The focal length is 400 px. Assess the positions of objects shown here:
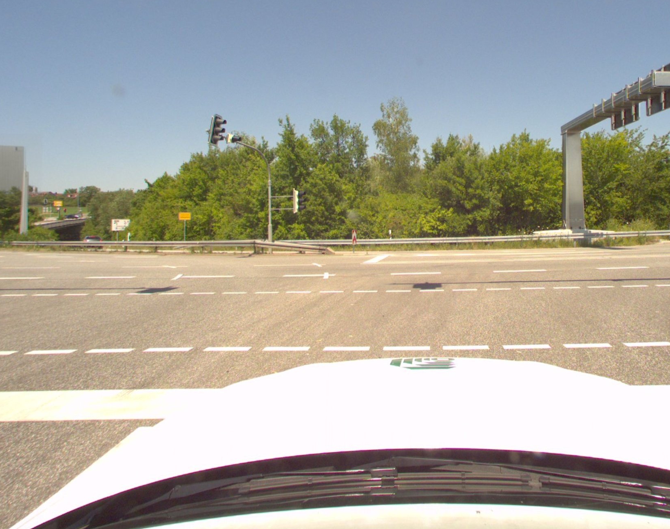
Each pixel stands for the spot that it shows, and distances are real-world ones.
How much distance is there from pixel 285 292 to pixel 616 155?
2952 cm

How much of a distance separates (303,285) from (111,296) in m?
3.85

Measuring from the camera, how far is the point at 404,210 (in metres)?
31.2

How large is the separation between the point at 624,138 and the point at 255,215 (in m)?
29.9

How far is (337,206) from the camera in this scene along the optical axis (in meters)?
30.1

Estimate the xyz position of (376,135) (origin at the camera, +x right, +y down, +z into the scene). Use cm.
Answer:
(427, -1299, 3918)

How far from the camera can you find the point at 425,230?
86.4ft

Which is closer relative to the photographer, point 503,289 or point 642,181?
point 503,289

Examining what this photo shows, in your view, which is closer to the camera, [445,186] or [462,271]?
[462,271]

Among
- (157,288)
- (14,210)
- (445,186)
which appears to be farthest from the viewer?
(14,210)

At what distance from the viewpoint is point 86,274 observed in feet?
49.5

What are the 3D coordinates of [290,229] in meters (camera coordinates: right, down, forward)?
(-3.24, -2.78, 32.41)

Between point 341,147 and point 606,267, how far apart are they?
2726cm

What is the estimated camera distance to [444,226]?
25.7m

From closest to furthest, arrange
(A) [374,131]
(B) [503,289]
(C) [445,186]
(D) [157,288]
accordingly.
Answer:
(B) [503,289], (D) [157,288], (C) [445,186], (A) [374,131]

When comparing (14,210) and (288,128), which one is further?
(14,210)

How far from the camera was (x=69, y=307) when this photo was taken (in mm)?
8697

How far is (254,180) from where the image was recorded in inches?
1251

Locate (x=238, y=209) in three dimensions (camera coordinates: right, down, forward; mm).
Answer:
(-8404, -5114, 38429)

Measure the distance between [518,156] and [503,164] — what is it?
4.56 metres

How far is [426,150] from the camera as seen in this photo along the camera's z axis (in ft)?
101

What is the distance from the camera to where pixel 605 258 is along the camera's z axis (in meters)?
12.9

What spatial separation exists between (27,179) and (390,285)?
4533 centimetres
